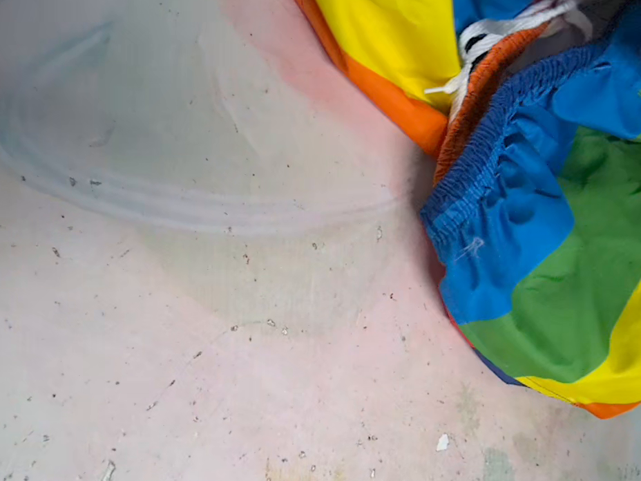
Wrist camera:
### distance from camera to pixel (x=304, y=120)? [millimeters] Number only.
270

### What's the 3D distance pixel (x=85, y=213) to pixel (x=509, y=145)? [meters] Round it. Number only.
0.22

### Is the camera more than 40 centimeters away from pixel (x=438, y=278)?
No.

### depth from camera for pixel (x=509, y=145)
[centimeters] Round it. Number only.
28

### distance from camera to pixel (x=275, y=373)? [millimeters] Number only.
242

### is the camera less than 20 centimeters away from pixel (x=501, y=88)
No.

